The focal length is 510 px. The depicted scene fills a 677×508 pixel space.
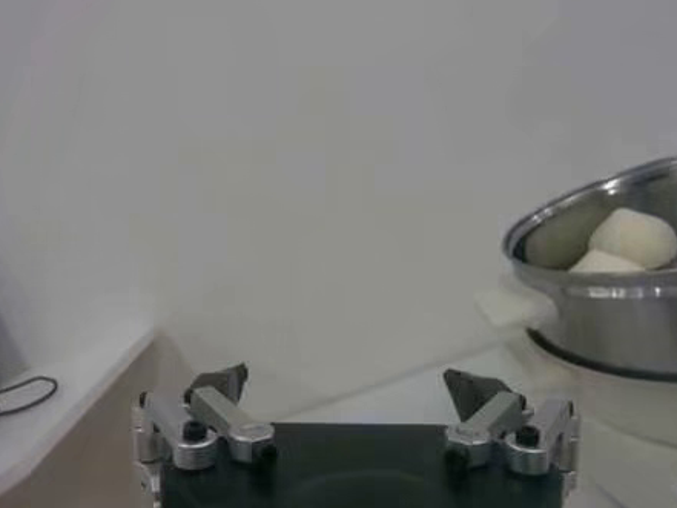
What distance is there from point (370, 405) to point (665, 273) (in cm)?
47.7

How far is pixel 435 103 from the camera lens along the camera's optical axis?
2.158ft

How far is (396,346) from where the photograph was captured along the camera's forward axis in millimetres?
732

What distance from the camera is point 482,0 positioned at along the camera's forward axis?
2.054 feet

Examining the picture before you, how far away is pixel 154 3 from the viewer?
64.8 centimetres

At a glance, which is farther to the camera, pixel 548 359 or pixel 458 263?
pixel 458 263

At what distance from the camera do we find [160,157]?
0.691 m

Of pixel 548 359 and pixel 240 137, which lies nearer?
pixel 548 359

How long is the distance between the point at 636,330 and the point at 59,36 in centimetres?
74.1

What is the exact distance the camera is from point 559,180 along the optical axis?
671mm

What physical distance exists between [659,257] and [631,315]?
0.601 ft

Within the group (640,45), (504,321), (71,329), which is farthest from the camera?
(71,329)

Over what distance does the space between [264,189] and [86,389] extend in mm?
329

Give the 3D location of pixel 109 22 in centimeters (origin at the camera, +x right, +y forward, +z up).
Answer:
(-30.3, 65.6, 30.6)

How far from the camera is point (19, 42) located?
26.26 inches

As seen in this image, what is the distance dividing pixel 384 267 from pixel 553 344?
34.5 cm

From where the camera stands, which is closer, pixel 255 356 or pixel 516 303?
pixel 516 303

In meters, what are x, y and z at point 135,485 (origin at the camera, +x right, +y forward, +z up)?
(-0.327, 0.803, -0.373)

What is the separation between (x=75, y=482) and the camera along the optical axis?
31.51 inches

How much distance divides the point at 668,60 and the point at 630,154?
0.118m

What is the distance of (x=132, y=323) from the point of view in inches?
29.20

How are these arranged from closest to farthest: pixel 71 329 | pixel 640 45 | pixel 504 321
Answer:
pixel 504 321
pixel 640 45
pixel 71 329

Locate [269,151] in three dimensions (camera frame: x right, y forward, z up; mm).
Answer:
(-94, 682, 139)
